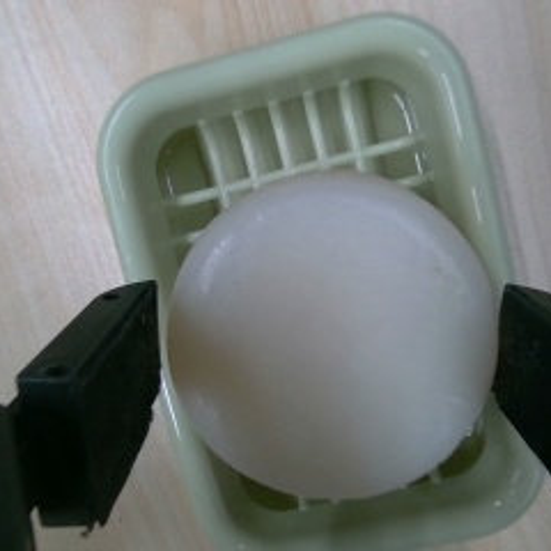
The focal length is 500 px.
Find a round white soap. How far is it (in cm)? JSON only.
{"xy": [334, 331], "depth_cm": 7.4}
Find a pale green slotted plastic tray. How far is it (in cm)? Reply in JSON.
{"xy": [347, 97], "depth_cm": 11.8}
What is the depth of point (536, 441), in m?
0.08
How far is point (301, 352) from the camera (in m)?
0.07
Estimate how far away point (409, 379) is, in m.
0.08
